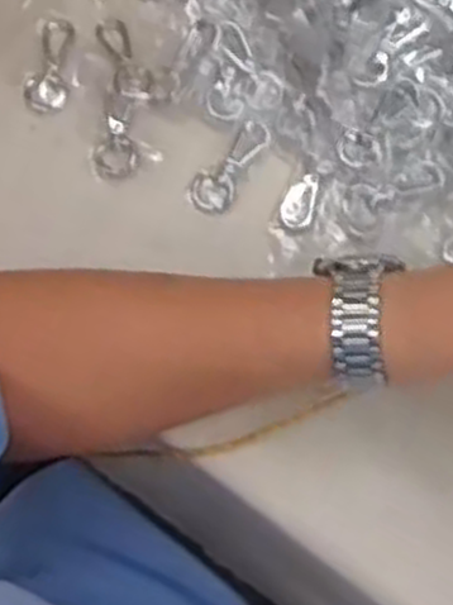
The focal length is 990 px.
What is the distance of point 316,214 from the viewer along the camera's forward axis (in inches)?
21.17

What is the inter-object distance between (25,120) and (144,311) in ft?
0.57

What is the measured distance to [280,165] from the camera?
1.794 feet

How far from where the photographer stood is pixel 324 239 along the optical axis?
0.53 m

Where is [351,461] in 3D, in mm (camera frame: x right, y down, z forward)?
(60, 75, 491)

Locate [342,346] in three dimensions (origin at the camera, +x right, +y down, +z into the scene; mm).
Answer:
(51, 18, 438)

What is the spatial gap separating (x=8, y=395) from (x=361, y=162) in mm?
220

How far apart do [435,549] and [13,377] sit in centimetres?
21.4

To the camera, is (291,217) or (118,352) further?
(291,217)

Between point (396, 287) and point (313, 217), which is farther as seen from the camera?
point (313, 217)

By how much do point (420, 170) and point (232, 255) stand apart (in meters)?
0.11

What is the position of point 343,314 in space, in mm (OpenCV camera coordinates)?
(51, 5, 438)

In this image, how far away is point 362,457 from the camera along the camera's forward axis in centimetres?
49.1

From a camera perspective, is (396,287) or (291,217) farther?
(291,217)

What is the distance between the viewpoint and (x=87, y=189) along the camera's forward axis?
0.55 meters

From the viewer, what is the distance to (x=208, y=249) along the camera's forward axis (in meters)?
0.54

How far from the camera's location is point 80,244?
54.6 centimetres

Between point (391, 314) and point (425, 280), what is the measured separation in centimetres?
2.2

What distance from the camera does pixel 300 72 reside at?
54.1 cm

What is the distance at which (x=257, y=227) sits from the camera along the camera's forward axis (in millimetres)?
540

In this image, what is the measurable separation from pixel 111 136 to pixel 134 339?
15.3 centimetres
